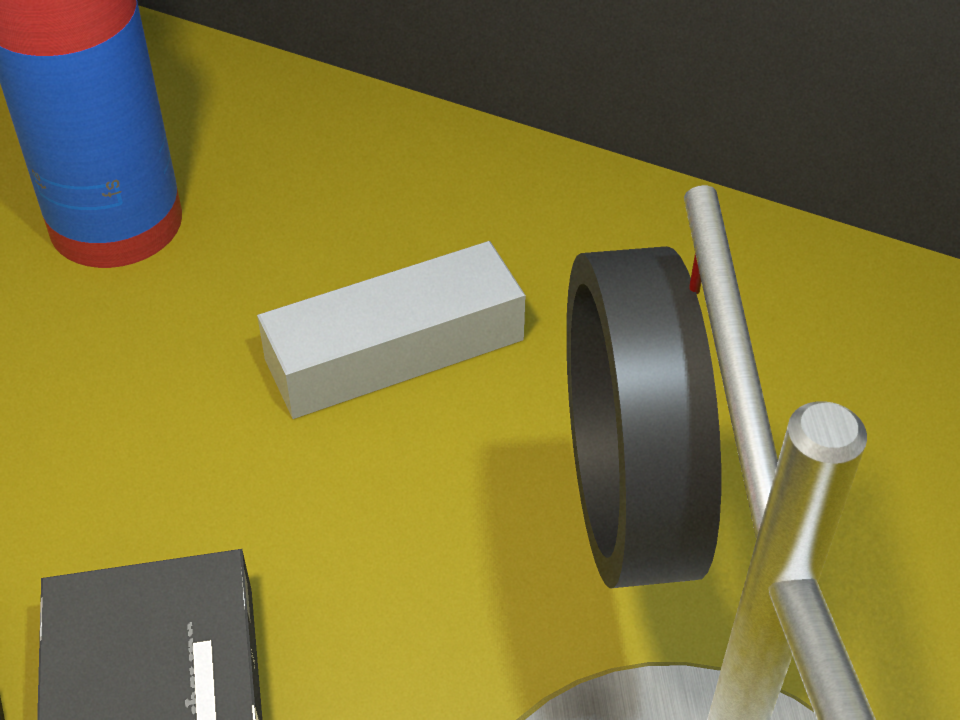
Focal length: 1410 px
**Question:** Is the block at x=392, y=328 or pixel x=721, y=705 the nearer one?
A) pixel x=721, y=705
B) the block at x=392, y=328
**Answer:** A) pixel x=721, y=705

**Question:** Tell me which of pixel x=10, y=365 and pixel x=108, y=615 sits nearer to the lens.
A) pixel x=108, y=615
B) pixel x=10, y=365
**Answer:** A) pixel x=108, y=615

**Question:** If I'm looking through this camera, how far away is pixel x=806, y=188?
A) 13 cm
B) 28 cm
C) 62 cm
**Answer:** C) 62 cm

**Question:** How far is pixel x=698, y=709 from me, looking through this camera?
A) 85 cm
B) 25 cm
C) 46 cm
D) 13 cm
**Answer:** C) 46 cm

**Question:** Report the point-to-point distance between pixel x=289, y=404 and the block at x=392, y=328.
A) 3 cm
B) 2 cm
C) 5 cm
**Answer:** C) 5 cm

**Question:** Judging from the image, how far is pixel x=108, y=615 from pixel x=698, y=709?
A) 32 cm
B) 20 cm
**Answer:** B) 20 cm

**Question:** Find the depth of pixel x=296, y=651.
A) 268 cm
B) 152 cm
C) 86 cm
D) 49 cm
**Answer:** D) 49 cm

